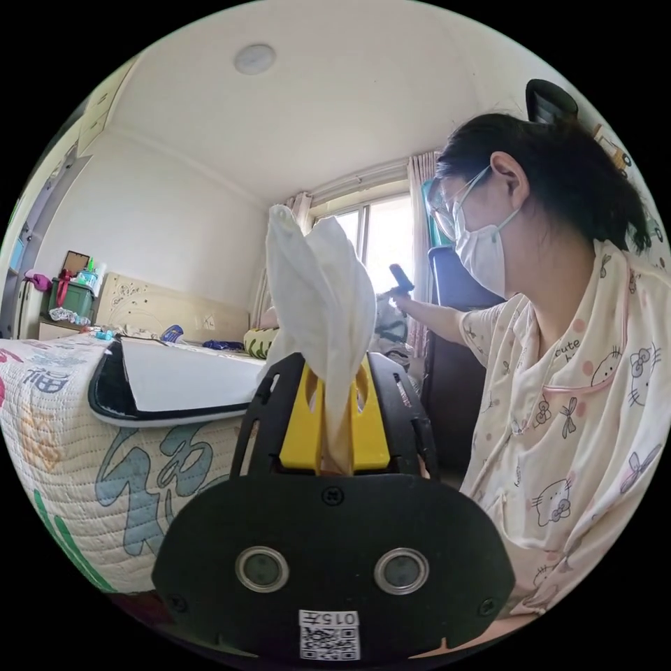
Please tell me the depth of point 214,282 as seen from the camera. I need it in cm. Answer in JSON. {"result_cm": 338.5}
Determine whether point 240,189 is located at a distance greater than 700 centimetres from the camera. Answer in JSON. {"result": false}
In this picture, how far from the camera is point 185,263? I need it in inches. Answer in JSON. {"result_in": 111.1}
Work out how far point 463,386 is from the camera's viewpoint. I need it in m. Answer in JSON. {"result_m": 1.319}
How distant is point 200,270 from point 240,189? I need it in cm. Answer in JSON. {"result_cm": 218.2}
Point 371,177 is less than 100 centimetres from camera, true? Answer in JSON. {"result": false}
